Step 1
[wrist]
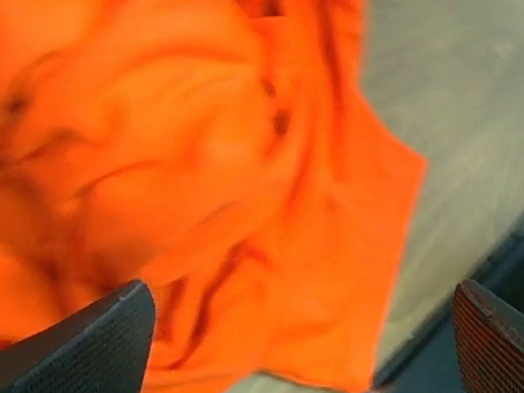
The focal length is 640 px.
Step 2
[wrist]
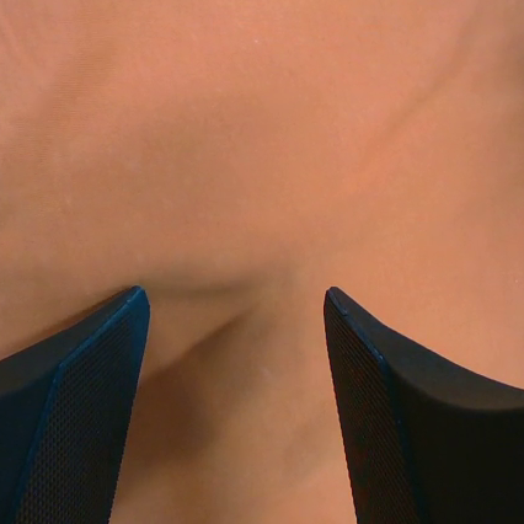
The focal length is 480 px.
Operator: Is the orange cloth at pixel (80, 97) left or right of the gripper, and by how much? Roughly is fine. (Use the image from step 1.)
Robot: Left 7 cm.
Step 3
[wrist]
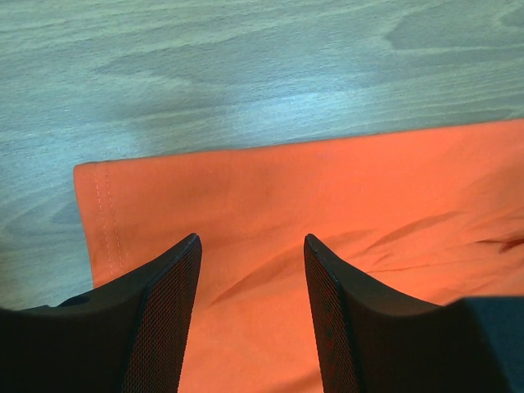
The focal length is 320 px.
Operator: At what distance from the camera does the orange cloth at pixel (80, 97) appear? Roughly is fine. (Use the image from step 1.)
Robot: 18 cm.
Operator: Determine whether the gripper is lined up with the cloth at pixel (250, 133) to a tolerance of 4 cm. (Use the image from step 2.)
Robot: Yes.
